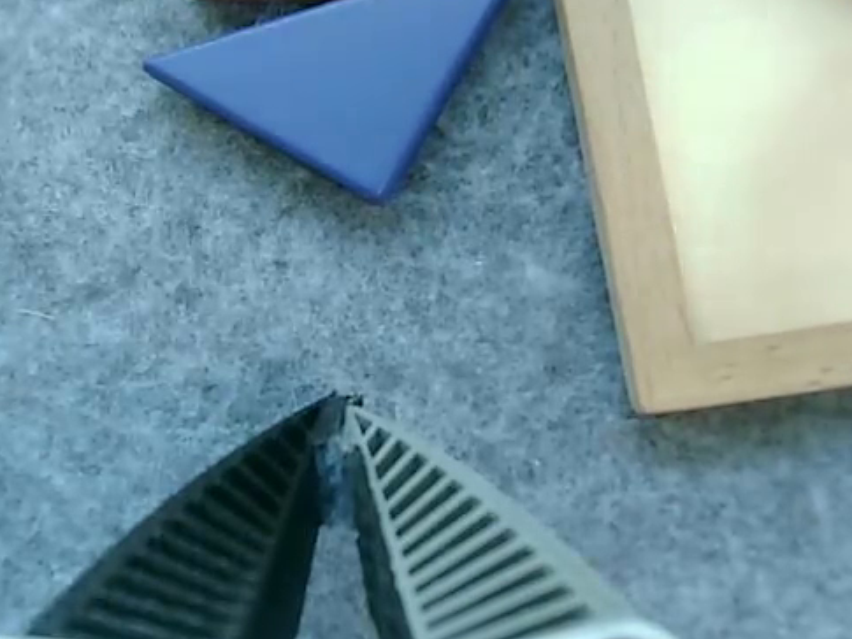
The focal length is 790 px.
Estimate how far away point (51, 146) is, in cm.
14.2
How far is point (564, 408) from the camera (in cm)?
12.9
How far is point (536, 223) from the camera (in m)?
0.132
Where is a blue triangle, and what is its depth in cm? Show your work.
Pixel: (345, 83)
Opposite edges: (331, 2), (392, 194)
Apparent span = √((392 - 331)² + (194 - 2)²) = 201 px
Actual span ≈ 3.3 cm
Depth = focal length × actual span / apparent span = 790 × 3.3 / 201 = 13.0 cm
